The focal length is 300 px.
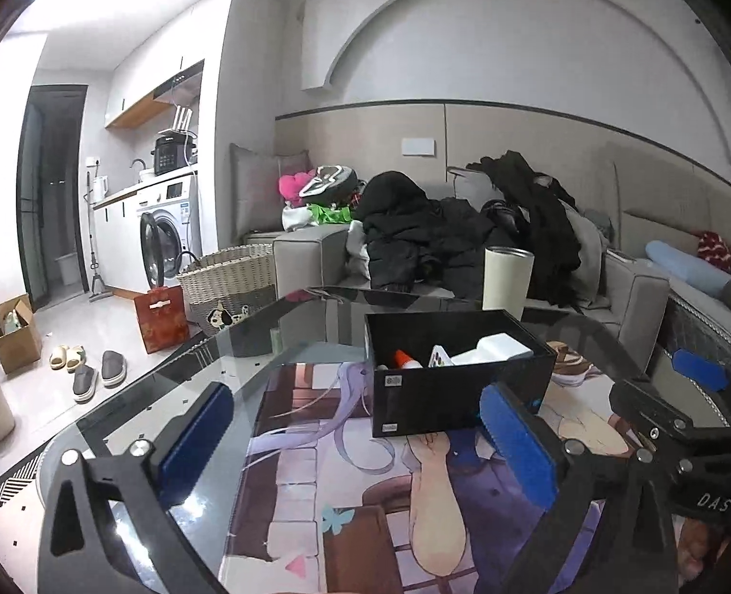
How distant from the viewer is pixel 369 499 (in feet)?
0.580

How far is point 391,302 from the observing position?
0.610 metres

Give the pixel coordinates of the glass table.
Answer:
[177, 387]

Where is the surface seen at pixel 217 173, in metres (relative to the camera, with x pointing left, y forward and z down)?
(0.711, 1.212, -0.602)

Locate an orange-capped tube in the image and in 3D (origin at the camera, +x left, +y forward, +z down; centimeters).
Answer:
[405,360], at (-4.2, 30.5, 6.7)

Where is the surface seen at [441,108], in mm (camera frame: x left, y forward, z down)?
(-399, 1275, -977)

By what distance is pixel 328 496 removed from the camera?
0.585 feet

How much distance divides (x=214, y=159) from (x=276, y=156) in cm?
35.2

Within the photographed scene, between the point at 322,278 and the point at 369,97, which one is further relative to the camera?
the point at 369,97

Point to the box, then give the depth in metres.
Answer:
[456, 392], 0.228 metres

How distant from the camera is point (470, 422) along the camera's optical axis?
9.55 inches

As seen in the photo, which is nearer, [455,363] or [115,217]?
[455,363]

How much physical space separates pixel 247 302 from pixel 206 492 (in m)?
1.020

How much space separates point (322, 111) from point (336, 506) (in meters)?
1.803

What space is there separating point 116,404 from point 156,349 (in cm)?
116.8

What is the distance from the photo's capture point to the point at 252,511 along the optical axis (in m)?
0.157

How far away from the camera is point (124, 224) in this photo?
1.621m

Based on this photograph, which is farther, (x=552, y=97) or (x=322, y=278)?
(x=552, y=97)

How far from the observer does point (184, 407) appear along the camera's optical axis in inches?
10.74

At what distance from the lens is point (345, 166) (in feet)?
4.984
